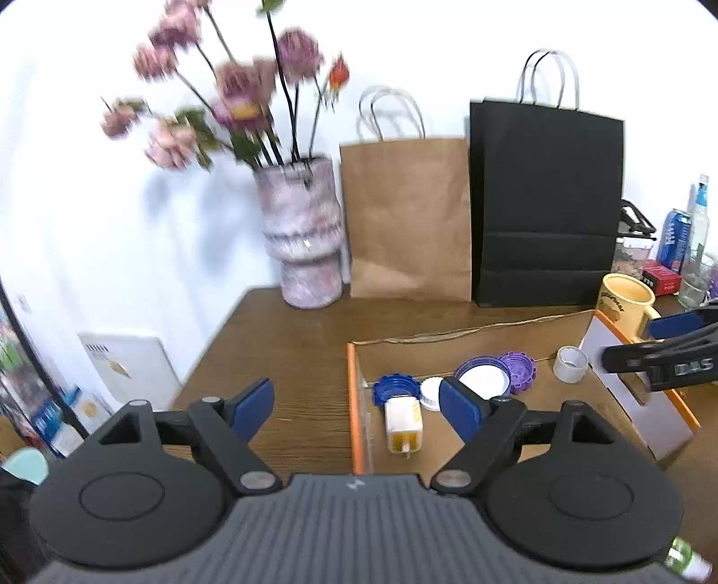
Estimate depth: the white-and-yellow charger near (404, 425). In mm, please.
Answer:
292mm
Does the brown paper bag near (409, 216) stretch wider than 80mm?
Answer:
Yes
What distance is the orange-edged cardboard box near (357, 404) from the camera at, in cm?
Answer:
28.1cm
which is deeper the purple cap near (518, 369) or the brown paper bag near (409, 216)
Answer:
The brown paper bag
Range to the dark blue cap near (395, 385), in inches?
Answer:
14.3in
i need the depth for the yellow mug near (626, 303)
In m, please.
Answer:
0.364m
